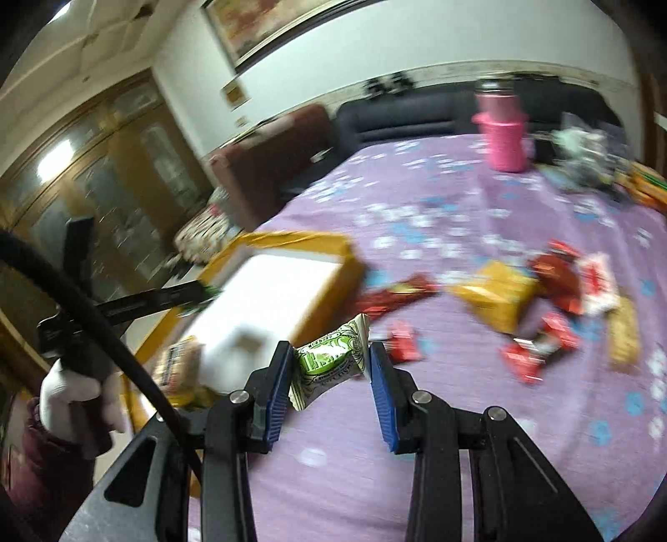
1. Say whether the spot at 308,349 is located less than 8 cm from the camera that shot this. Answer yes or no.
no
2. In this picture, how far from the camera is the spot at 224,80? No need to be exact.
About 173 cm.
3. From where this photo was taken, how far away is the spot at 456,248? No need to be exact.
Around 27 cm.
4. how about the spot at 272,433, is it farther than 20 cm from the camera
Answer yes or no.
no
